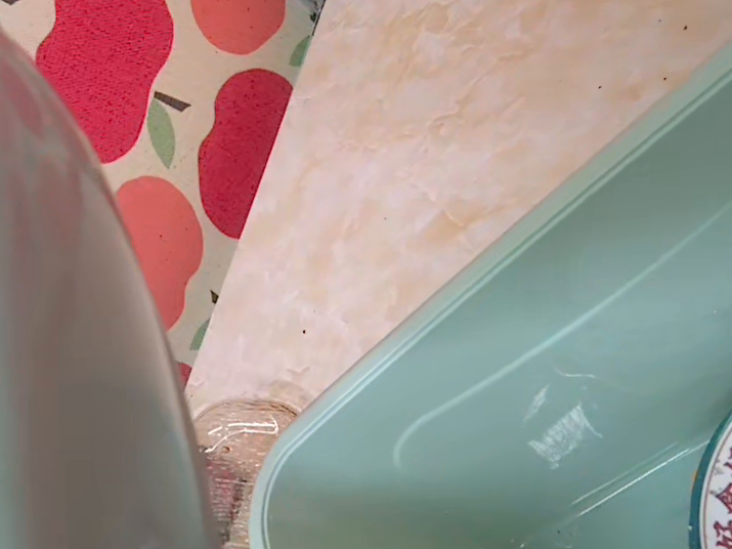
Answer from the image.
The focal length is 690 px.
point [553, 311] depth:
30.4 cm
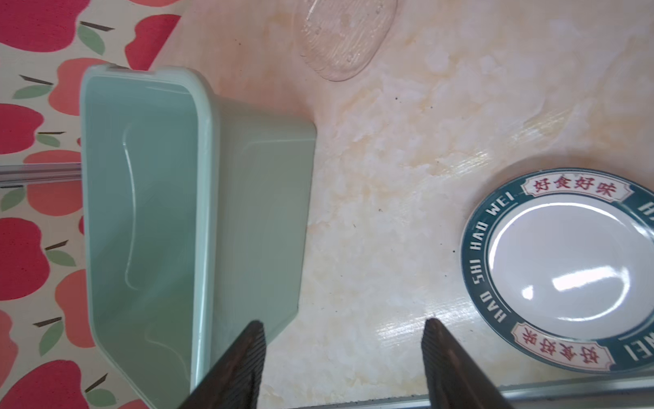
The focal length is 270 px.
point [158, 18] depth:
52.1 cm
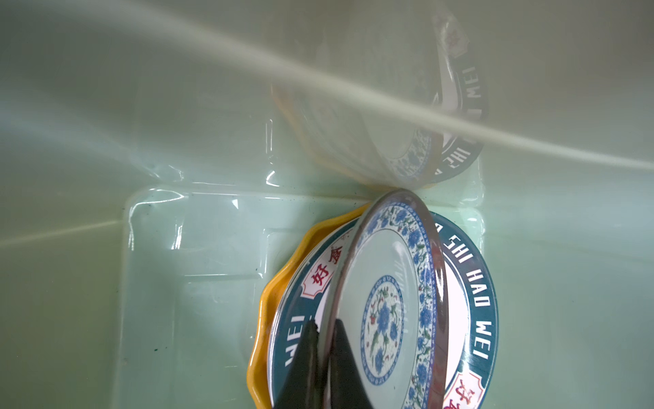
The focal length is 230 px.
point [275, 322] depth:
13.6 cm
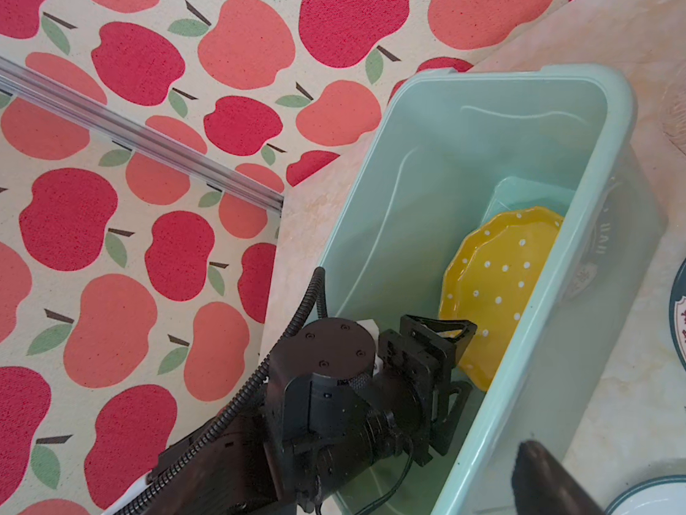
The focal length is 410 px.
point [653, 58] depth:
41.6 cm
